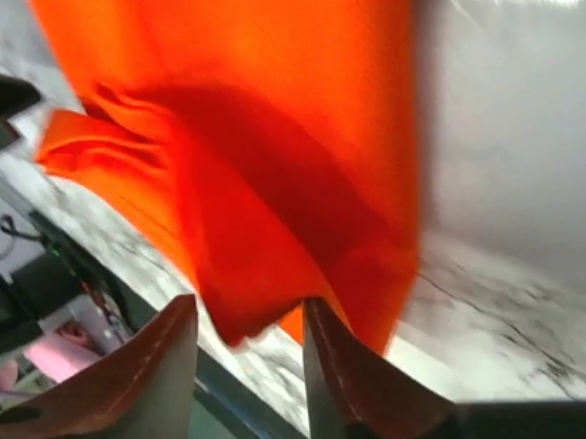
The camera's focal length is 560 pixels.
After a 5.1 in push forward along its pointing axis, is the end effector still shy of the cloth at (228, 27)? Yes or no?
no
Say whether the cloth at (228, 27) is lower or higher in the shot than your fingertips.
higher
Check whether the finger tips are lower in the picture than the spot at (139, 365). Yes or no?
no
